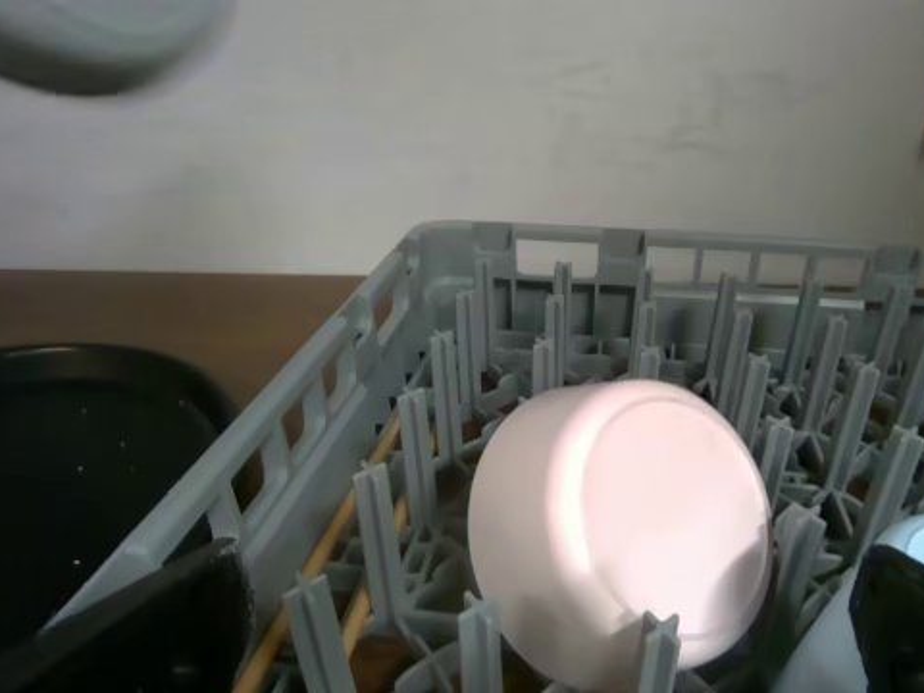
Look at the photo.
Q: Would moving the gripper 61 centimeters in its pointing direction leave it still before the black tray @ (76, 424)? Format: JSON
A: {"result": false}
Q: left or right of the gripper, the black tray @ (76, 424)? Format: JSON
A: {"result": "left"}
